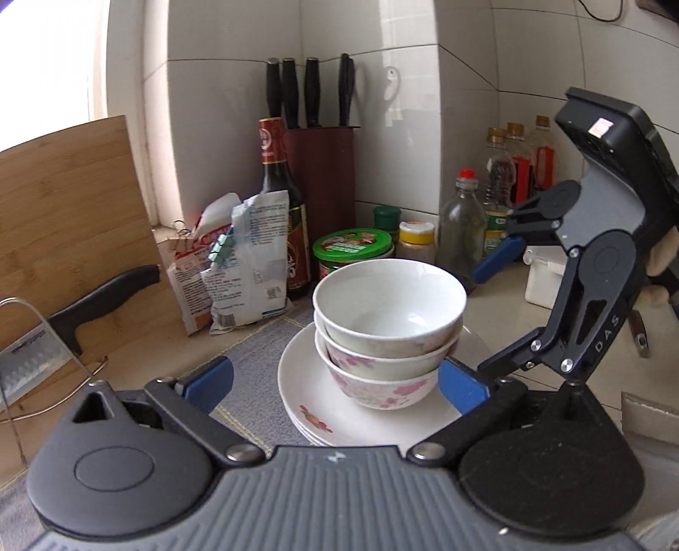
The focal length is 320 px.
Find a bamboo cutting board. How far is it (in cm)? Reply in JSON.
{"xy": [72, 221], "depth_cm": 23.1}
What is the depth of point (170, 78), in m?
0.30
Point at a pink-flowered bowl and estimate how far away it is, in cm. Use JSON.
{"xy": [382, 386], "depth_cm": 19.2}
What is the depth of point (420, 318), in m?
0.25
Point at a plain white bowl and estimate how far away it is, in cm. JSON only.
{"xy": [388, 297], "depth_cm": 25.8}
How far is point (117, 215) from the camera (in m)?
0.27
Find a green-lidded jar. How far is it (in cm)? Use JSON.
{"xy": [352, 250], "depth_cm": 37.9}
